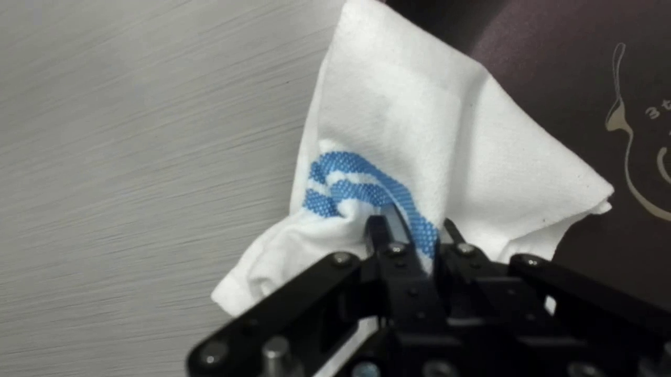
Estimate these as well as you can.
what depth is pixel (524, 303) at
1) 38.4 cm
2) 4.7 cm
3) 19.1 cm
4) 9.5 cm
4

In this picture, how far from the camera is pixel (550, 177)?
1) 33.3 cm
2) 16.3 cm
2

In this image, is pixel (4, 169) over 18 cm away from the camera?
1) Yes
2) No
1

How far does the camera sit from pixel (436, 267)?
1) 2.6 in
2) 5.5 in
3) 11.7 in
2

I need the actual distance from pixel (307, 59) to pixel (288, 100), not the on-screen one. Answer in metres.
0.027 m

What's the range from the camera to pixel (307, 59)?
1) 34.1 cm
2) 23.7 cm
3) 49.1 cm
2

